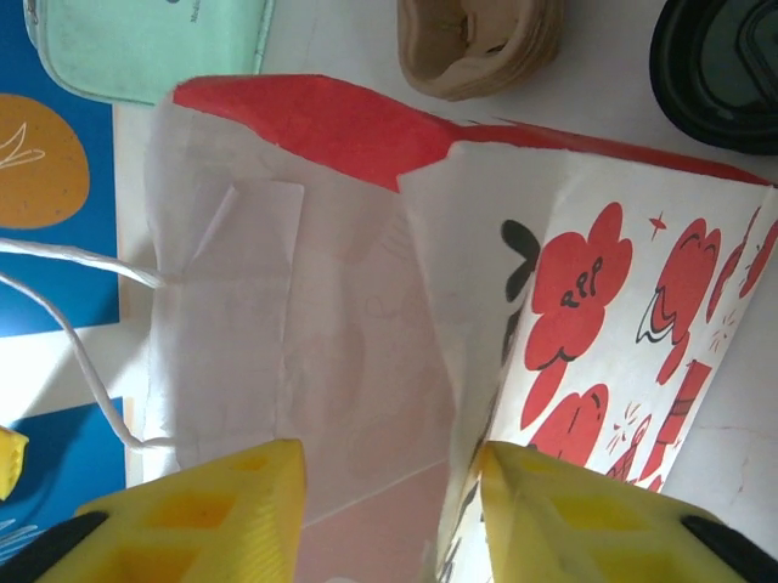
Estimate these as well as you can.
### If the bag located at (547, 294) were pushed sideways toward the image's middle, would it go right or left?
left

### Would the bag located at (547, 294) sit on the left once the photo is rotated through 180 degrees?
yes

